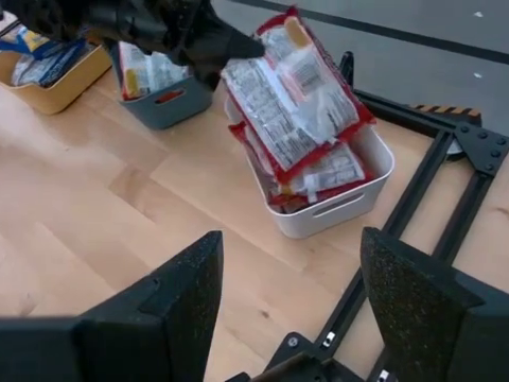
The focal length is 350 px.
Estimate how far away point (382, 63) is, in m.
1.68
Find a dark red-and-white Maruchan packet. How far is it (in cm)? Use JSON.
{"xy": [297, 104], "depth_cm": 33.4}
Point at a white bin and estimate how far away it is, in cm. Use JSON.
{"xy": [299, 224], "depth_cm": 37.6}
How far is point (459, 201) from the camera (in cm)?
38.5
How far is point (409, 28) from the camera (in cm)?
177.1
